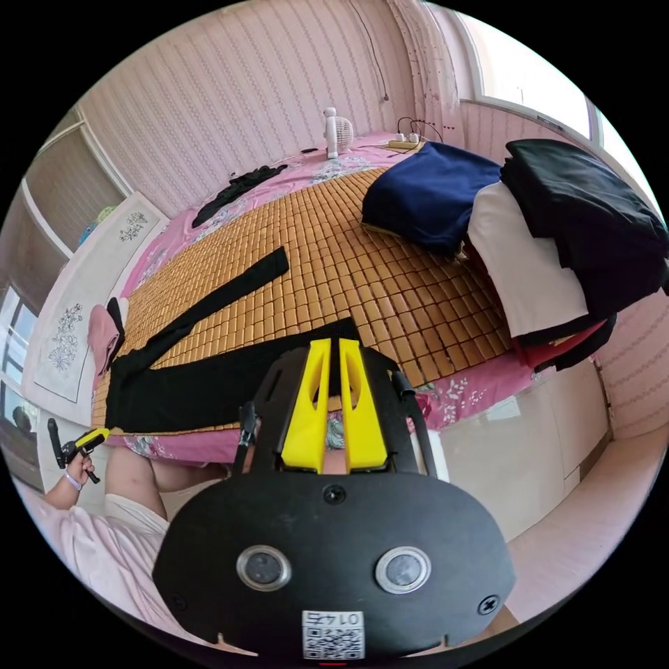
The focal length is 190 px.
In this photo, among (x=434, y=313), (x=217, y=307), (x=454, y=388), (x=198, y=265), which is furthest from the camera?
(x=198, y=265)

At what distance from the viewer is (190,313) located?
20.47 inches

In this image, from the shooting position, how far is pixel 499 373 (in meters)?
0.269

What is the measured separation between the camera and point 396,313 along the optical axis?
360 mm

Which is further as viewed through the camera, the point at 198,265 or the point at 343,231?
the point at 198,265

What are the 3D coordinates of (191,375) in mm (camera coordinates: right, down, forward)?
(-368, 88, 412)

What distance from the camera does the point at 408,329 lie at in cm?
33.9

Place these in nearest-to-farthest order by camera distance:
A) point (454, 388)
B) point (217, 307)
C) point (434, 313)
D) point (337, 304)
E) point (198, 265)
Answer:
point (454, 388), point (434, 313), point (337, 304), point (217, 307), point (198, 265)

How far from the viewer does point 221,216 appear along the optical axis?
2.967 feet

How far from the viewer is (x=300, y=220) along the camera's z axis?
0.603m

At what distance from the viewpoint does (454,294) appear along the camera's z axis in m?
0.345

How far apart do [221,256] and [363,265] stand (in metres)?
0.580

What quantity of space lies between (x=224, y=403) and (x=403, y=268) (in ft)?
1.584

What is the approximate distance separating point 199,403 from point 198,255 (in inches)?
28.77

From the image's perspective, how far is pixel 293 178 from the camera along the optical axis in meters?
0.878

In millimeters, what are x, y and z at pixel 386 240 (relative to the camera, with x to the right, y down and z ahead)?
(128, -257, 450)

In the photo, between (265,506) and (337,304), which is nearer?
(265,506)

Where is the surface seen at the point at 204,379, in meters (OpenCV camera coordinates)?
(-0.314, 0.092, 0.397)

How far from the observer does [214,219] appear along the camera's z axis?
923mm

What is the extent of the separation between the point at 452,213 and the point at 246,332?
524 mm

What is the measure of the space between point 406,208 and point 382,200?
0.225ft

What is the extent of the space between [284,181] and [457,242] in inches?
42.61

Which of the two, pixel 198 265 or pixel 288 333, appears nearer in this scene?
pixel 288 333
